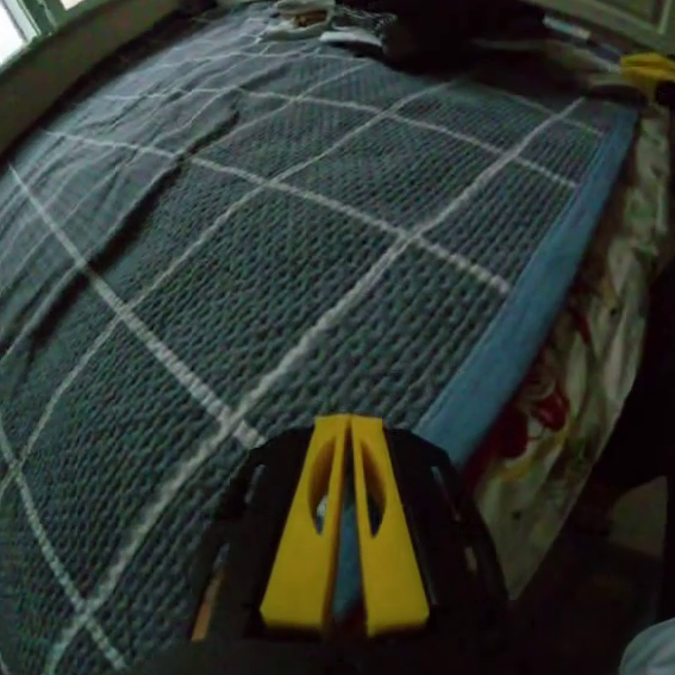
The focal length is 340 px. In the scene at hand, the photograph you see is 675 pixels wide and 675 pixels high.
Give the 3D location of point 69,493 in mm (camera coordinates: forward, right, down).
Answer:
(245, -271, 135)

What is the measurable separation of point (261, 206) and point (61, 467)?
364 millimetres

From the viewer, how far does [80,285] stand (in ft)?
1.291

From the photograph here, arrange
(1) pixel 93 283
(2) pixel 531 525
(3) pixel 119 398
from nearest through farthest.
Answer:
1. (2) pixel 531 525
2. (3) pixel 119 398
3. (1) pixel 93 283

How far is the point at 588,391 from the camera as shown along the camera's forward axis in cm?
23.8

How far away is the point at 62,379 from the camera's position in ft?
1.043

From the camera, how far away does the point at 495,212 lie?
339mm

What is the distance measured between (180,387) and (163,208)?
0.299 metres

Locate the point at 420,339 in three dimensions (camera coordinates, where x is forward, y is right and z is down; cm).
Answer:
(26.6, 6.7, 0.1)

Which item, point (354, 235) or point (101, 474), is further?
point (354, 235)

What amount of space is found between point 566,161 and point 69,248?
0.762m

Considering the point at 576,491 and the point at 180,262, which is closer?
the point at 576,491

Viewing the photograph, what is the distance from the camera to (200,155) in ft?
1.639

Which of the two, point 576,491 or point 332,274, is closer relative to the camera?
point 576,491

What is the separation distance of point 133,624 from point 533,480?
13.64 inches

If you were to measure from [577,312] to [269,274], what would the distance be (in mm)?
297

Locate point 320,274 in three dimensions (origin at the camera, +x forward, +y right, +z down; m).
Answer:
(0.321, -0.016, -0.060)

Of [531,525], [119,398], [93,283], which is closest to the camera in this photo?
[531,525]

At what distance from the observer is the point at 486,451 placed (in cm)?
21.2

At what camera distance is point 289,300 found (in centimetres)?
31.0

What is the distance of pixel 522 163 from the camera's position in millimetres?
387

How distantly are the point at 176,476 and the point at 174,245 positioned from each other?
0.916 feet

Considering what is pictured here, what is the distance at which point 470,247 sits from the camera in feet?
1.016
